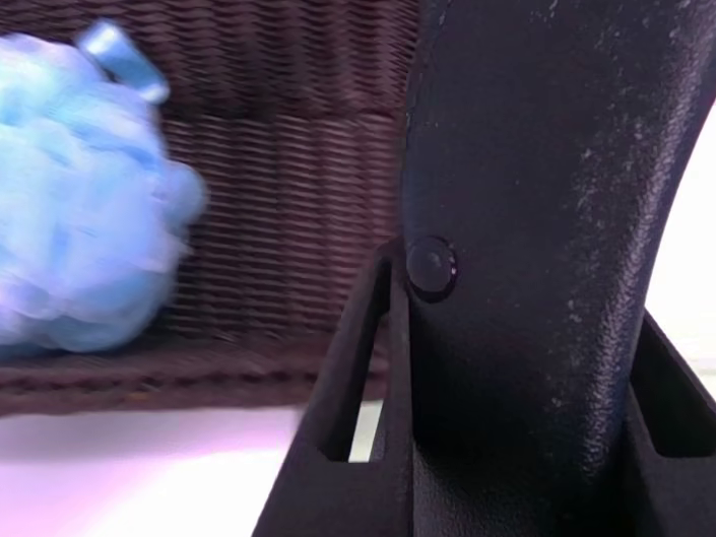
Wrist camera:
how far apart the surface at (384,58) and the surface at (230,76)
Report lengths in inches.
approx 3.2 inches
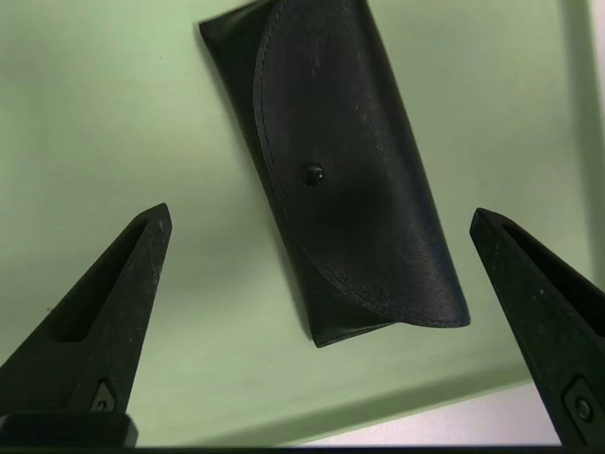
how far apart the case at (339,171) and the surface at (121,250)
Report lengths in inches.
approx 4.0 inches
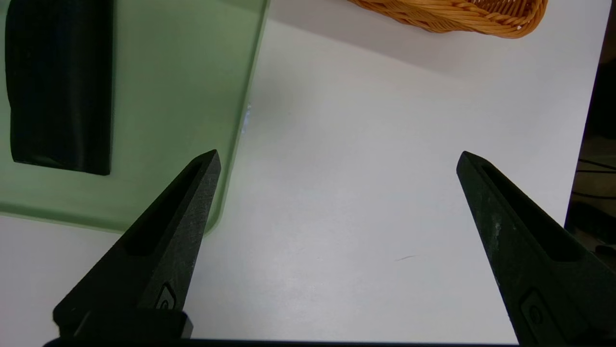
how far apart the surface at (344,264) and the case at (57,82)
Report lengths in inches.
approx 11.5 inches
